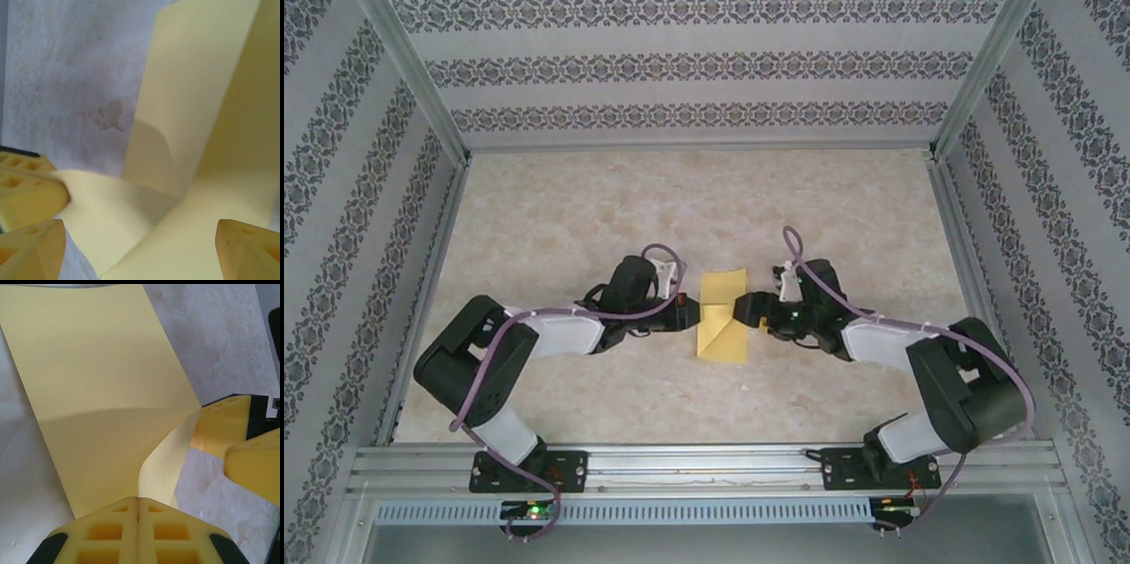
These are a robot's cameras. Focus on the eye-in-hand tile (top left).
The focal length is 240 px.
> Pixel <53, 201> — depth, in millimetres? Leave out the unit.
131
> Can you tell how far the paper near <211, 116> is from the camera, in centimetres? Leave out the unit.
13
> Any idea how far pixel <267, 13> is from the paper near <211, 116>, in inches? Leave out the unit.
2
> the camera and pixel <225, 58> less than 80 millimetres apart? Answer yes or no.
no
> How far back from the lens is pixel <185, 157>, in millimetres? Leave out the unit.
139
